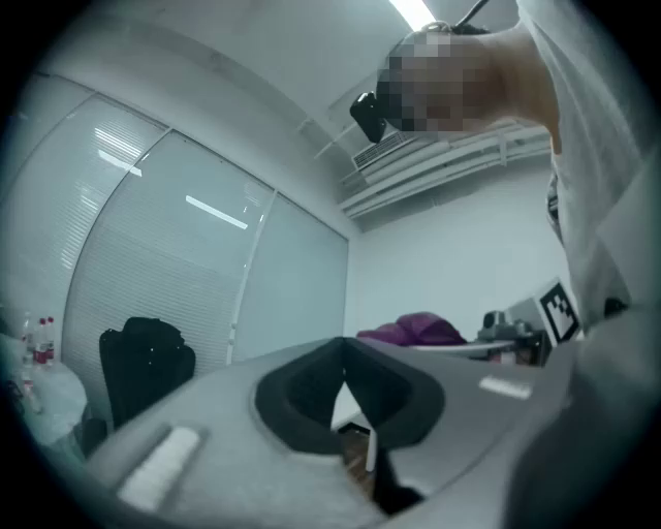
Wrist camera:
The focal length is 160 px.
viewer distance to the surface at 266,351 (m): 1.045
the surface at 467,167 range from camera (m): 1.139
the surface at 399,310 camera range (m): 1.467
